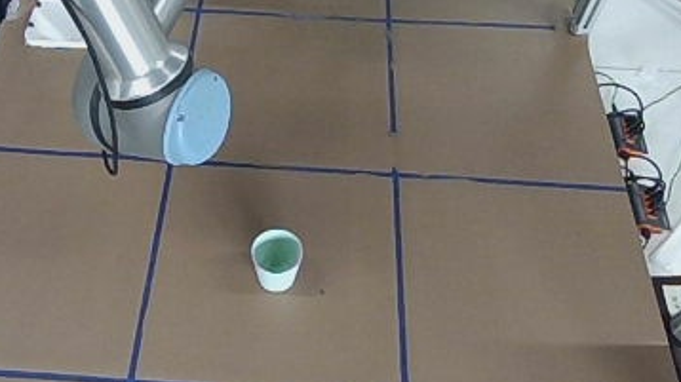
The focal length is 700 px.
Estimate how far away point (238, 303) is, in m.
1.09
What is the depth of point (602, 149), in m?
1.27
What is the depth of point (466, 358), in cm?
104.4
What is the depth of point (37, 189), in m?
1.22
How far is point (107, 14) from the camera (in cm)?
76.0
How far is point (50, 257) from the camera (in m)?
1.14
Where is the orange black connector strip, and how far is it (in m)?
(649, 198), 1.287 m
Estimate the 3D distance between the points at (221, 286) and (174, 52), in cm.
43.4
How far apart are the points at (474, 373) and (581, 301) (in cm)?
22.0
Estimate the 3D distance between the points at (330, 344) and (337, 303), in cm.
7.0
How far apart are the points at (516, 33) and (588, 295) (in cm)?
59.9
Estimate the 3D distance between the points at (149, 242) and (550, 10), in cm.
97.0
